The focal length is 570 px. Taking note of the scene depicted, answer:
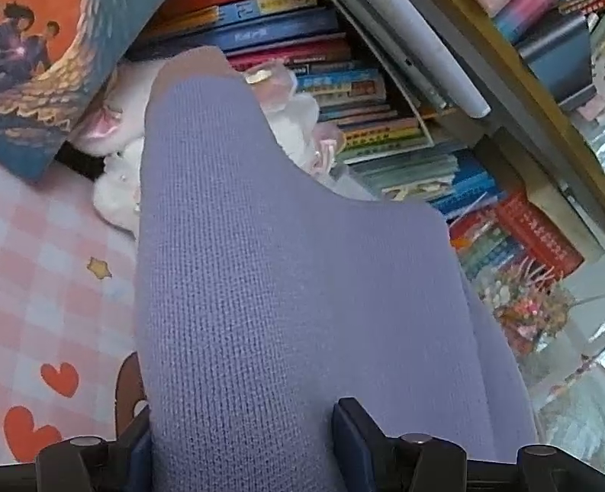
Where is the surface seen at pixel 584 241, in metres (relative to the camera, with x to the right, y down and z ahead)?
(0.402, -0.011, 0.741)

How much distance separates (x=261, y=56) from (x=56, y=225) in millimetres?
249

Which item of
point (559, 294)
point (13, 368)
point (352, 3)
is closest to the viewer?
point (13, 368)

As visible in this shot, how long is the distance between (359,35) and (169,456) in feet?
1.573

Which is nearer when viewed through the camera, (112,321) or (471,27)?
(112,321)

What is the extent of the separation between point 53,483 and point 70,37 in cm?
35.4

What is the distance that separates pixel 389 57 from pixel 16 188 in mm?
338

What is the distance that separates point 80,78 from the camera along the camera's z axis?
0.365m

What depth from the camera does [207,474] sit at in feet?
0.372

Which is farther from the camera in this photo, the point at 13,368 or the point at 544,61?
the point at 544,61

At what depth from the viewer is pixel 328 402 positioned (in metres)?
0.132

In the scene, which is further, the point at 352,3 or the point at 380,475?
the point at 352,3

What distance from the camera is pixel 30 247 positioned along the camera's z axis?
0.352 m

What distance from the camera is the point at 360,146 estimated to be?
599mm

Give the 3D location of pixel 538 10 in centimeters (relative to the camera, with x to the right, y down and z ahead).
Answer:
(22.6, -22.4, 47.6)

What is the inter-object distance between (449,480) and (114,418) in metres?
0.266

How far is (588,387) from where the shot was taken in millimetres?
1173

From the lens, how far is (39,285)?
0.334 metres

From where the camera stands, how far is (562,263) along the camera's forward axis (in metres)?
0.755

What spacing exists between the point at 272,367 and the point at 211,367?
0.014m

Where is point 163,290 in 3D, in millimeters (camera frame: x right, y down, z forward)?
(-33, 10, 133)

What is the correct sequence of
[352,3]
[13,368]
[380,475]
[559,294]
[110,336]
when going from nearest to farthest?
[380,475] → [13,368] → [110,336] → [352,3] → [559,294]

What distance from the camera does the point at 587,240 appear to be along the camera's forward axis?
0.743 metres
